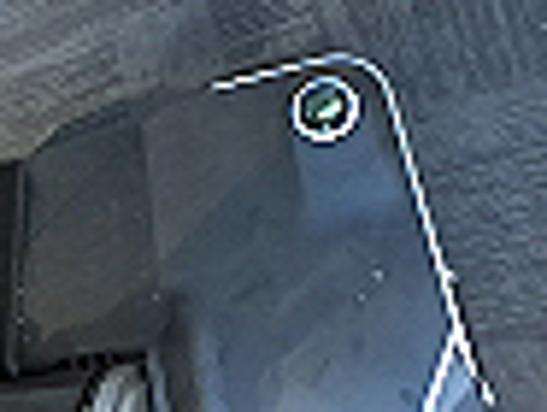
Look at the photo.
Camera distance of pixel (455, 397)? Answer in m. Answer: The distance from the camera to pixel (455, 397) is 0.406 m.
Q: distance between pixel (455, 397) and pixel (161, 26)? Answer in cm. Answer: The actual distance between pixel (455, 397) and pixel (161, 26) is close to 65.6 cm.
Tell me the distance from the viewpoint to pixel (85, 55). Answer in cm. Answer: The distance between the lens and pixel (85, 55) is 81.7 cm.
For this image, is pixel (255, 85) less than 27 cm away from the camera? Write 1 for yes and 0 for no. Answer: 0
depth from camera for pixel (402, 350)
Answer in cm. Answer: Pixel (402, 350) lies at roughly 40.8 cm from the camera.
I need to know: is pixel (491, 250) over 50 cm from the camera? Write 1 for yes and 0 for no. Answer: 1
